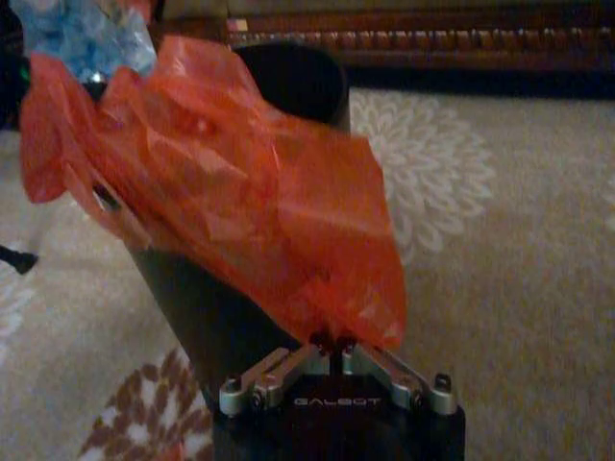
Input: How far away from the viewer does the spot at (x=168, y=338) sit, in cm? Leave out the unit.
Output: 43.9
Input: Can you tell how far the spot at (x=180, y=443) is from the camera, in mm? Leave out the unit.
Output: 352
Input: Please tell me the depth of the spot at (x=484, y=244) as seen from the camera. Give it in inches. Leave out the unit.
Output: 19.1
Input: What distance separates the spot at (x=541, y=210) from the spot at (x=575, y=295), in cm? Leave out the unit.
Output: 13.2
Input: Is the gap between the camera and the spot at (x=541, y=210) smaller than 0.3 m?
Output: no
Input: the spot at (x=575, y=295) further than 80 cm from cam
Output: no
